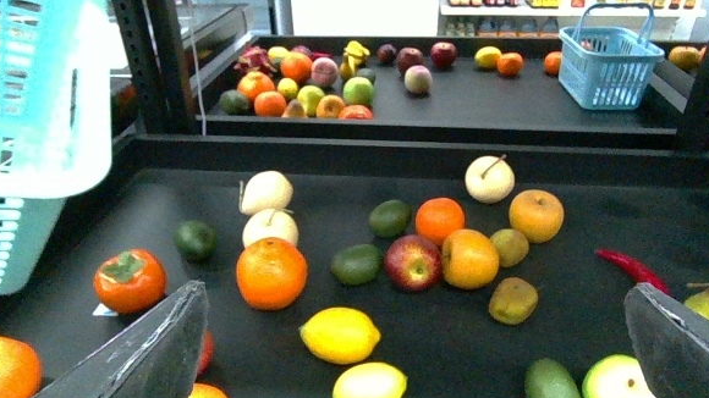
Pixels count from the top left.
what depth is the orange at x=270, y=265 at About 0.647 meters.
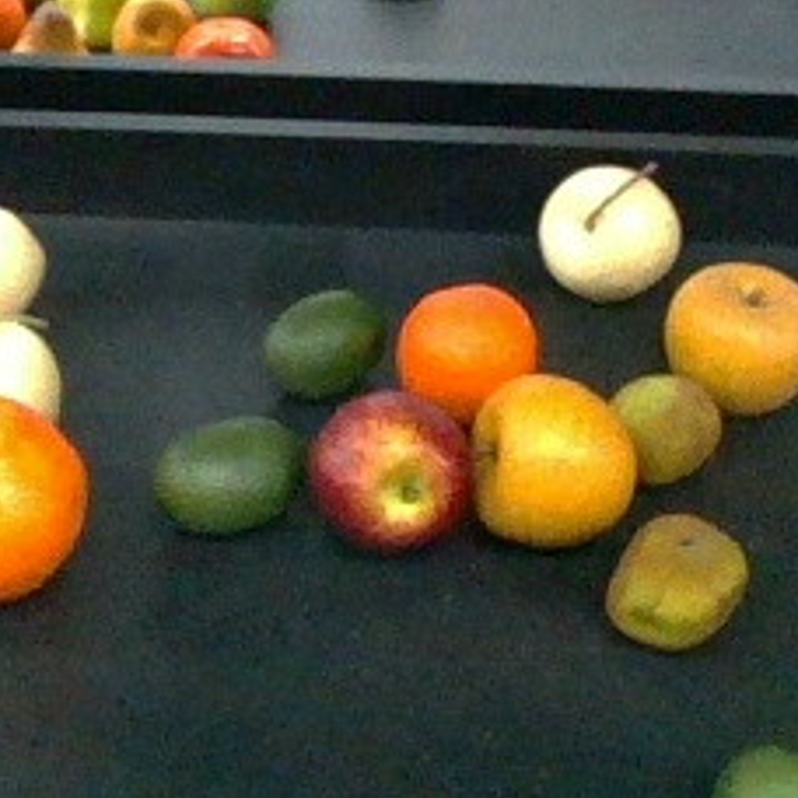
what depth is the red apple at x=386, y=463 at About 0.689 meters.
